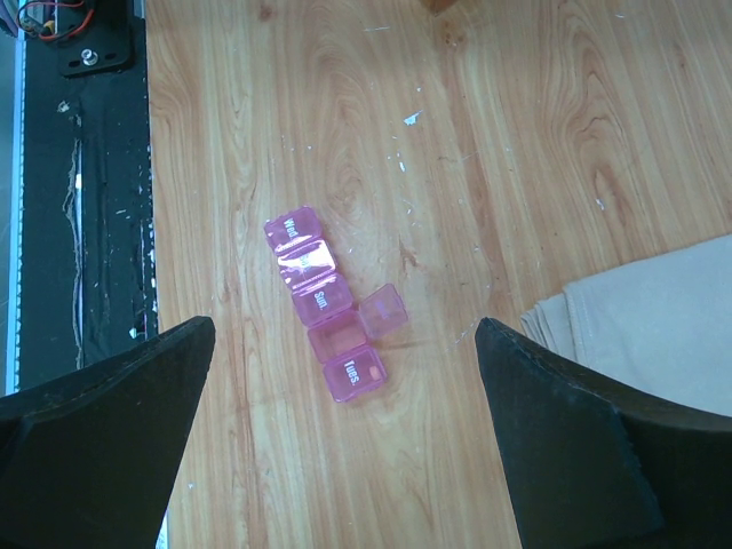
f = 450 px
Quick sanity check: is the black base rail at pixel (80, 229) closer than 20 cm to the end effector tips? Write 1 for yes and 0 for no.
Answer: 0
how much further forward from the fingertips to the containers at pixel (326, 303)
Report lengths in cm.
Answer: 10.5 cm
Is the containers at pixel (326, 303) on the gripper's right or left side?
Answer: Left
